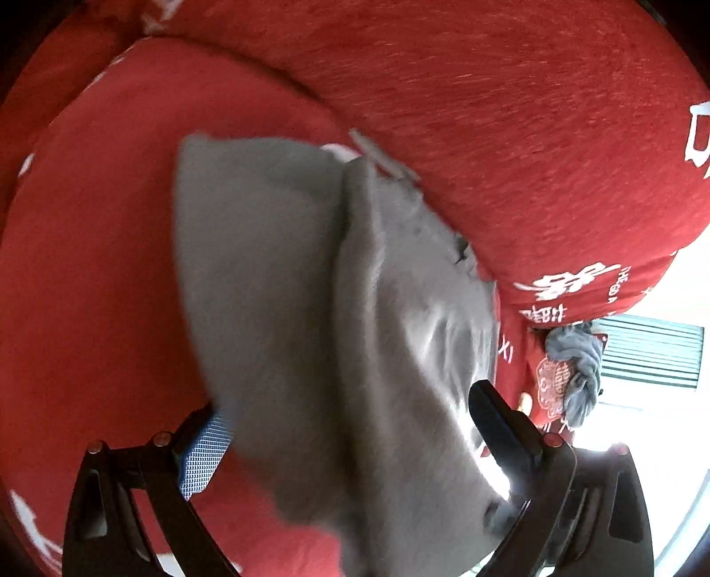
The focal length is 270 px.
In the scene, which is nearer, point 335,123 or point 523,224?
point 335,123

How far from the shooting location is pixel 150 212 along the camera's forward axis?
90 mm

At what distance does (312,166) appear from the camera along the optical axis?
13.2cm

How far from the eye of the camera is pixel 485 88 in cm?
11.3

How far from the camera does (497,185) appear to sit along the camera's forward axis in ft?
0.67

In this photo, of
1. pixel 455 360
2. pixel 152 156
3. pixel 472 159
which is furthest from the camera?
pixel 455 360

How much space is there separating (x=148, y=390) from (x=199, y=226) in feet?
0.24

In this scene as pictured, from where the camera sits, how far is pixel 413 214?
0.22m

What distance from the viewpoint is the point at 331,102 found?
158 millimetres

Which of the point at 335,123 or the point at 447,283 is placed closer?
the point at 335,123

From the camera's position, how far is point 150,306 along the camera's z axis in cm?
9.1

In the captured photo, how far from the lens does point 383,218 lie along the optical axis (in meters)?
0.19

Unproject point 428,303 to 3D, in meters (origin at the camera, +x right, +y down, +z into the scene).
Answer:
(0.058, 0.002, 0.215)

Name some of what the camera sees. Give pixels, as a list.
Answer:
- red cushion [98, 275]
- grey garment [337, 337]
- green slatted panel [652, 351]
- back cushion [510, 116]

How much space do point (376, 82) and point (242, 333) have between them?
164 millimetres

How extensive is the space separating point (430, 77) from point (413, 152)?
0.08m

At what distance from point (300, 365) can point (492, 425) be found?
7.7cm

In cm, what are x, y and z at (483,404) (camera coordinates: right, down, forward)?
(4.8, 3.9, 9.0)
